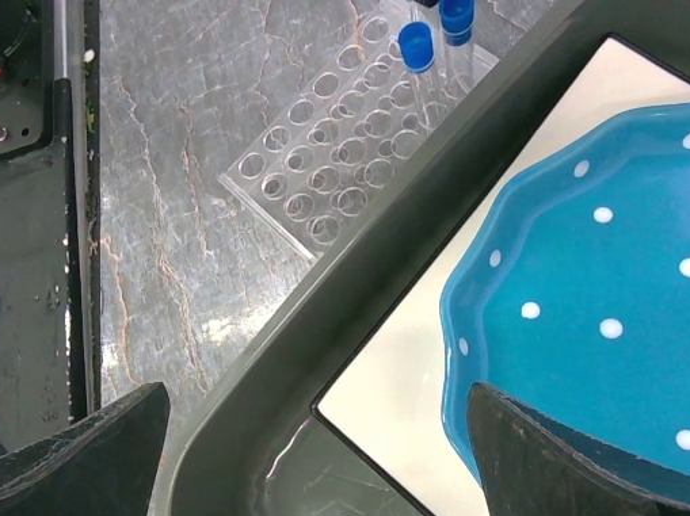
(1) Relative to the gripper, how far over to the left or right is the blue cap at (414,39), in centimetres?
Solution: 3.8 cm right
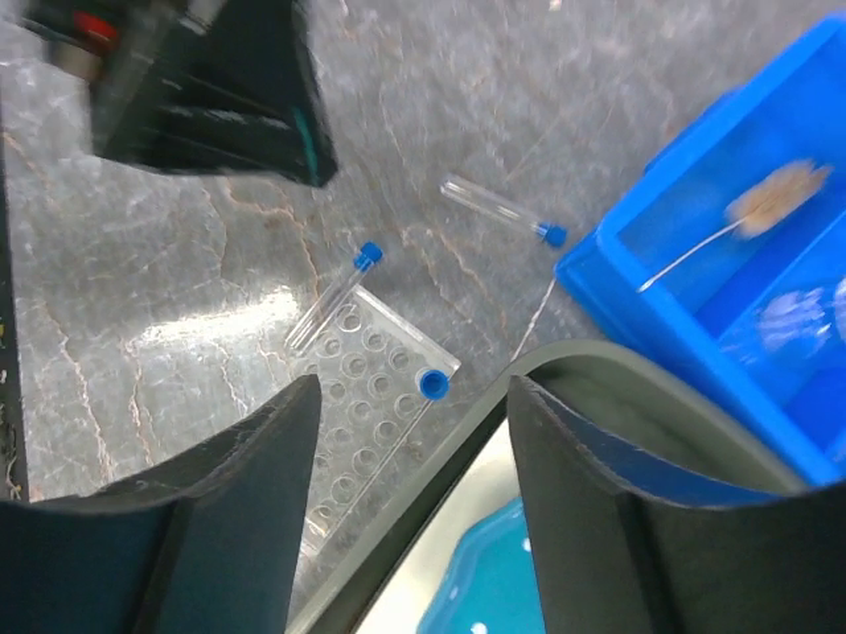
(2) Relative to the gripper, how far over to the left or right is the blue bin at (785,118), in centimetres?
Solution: 24.0 cm right
